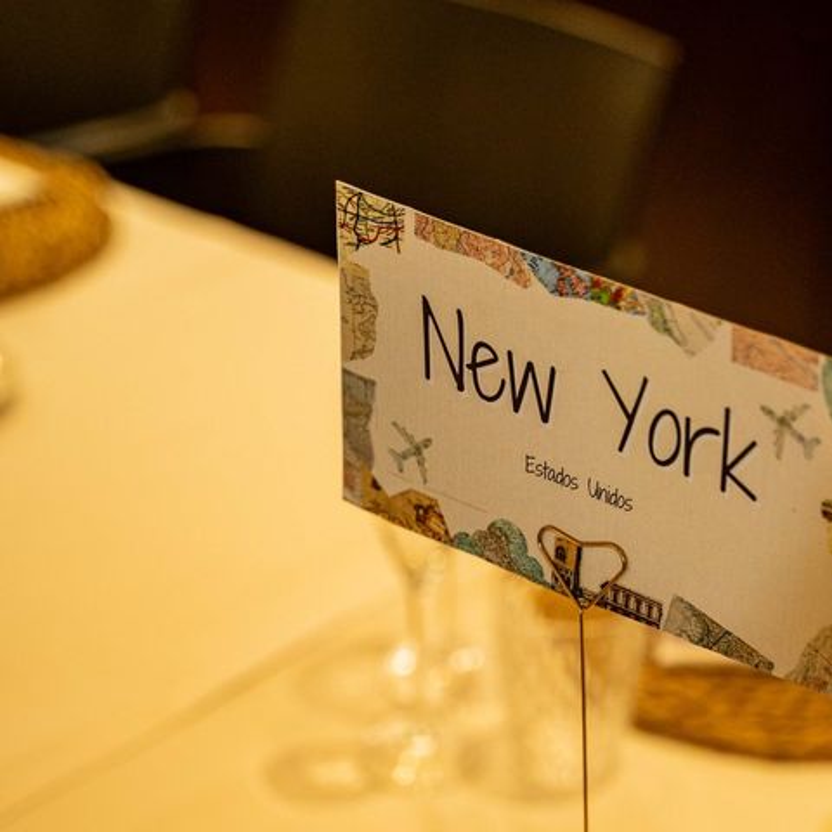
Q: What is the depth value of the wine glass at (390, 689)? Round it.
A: 152cm.
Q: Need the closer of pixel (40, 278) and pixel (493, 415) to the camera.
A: Pixel (493, 415).
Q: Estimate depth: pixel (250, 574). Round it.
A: 162cm.
